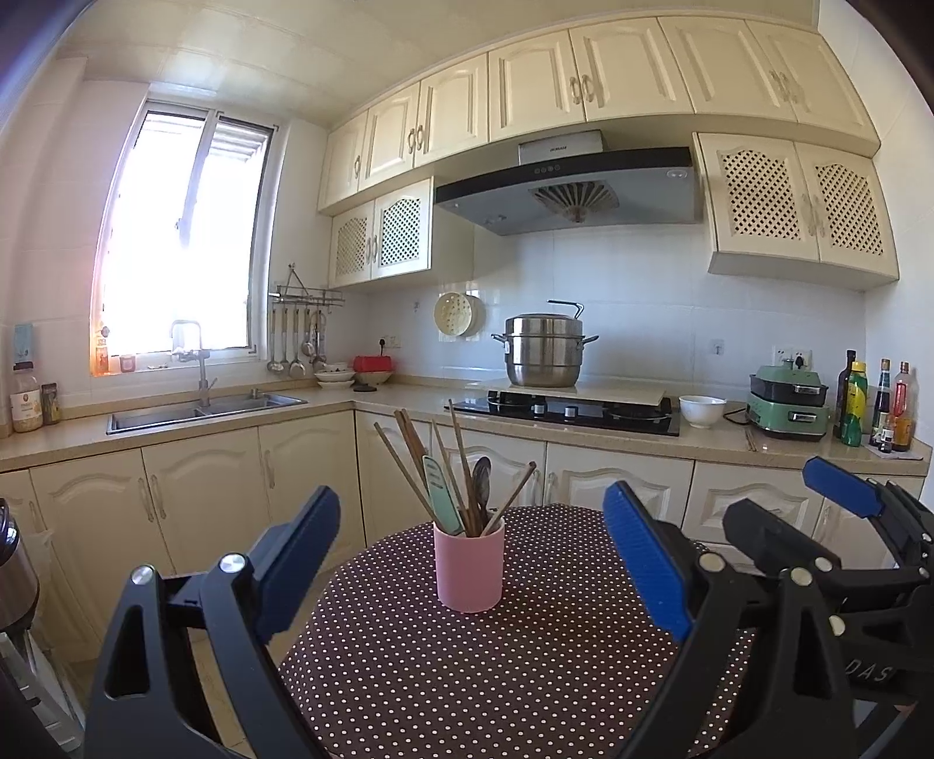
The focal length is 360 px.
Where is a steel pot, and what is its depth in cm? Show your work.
Pixel: (543, 346)
Endpoints: (507, 367), (582, 333)
Span in pixels = √((582 − 507)² + (367 − 333)²) = 82 px
Physical span ≈ 29.0 cm
Depth = focal length × physical span ÷ span in pixels = 360 × 29.0 ÷ 82 = 127.3 cm
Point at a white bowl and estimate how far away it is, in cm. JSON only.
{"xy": [701, 412], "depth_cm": 87.4}
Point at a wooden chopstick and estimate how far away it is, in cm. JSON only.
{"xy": [497, 515], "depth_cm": 40.4}
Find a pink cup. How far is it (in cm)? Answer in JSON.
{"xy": [468, 565], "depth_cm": 36.5}
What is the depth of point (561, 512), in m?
0.641
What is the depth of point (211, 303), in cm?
139.9
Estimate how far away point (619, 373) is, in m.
1.382
